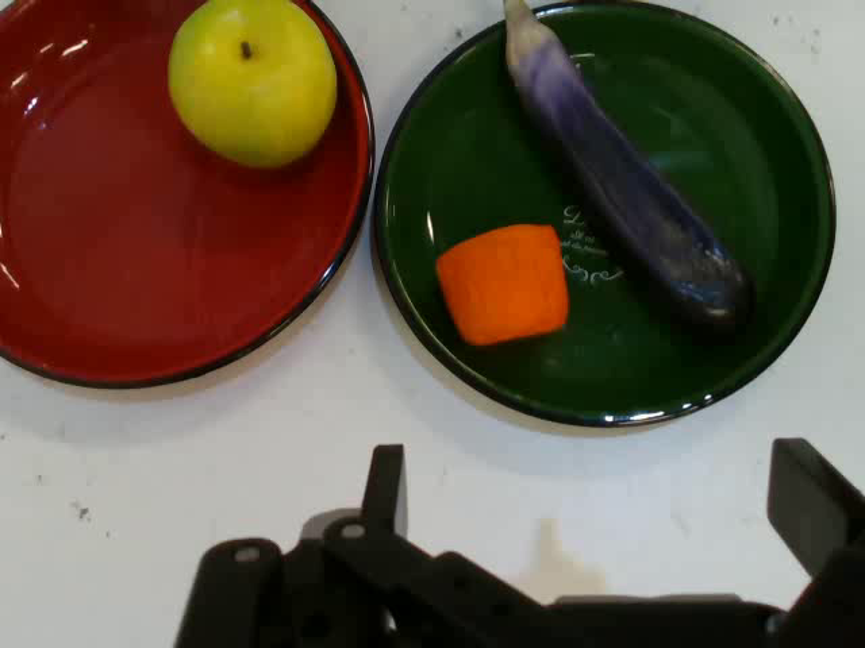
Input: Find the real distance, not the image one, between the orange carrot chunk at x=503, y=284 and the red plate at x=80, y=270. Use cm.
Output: 23.7
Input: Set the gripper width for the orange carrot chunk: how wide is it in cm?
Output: 6.0
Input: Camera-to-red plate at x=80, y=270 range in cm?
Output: 45.1
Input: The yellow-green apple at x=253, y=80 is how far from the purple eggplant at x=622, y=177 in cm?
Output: 18.6
